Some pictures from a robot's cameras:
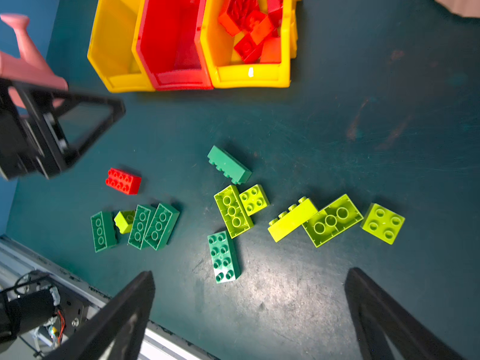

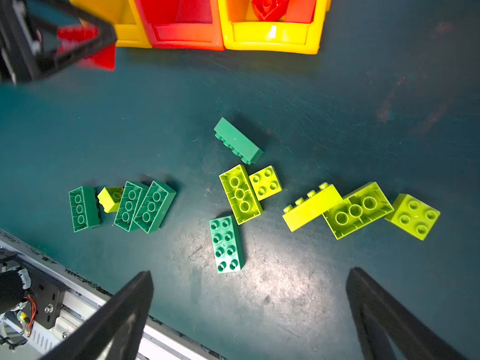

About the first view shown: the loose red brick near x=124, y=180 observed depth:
0.376 m
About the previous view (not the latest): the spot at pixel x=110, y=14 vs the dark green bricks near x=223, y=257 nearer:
the dark green bricks near x=223, y=257
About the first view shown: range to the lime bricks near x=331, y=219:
0.255 m
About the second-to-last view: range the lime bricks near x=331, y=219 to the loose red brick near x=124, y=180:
0.355 m
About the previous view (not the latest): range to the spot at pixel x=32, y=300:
0.388 m
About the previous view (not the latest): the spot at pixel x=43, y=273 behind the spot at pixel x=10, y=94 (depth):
0.291 m
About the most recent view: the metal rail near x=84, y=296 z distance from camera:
0.340 m
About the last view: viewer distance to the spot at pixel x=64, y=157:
0.376 m
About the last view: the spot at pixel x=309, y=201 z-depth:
0.225 m
